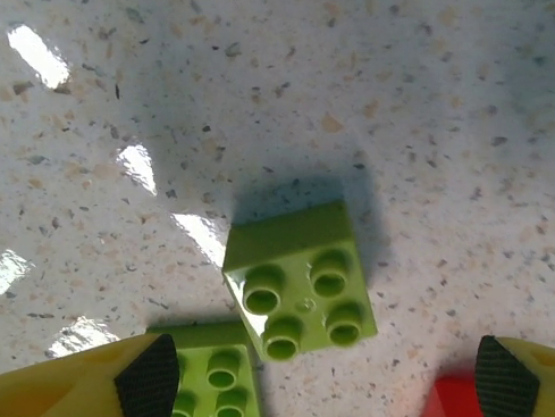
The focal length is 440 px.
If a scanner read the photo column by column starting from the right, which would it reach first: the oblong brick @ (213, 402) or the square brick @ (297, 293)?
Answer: the square brick
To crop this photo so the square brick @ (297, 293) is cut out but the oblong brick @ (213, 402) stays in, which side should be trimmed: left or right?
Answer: right
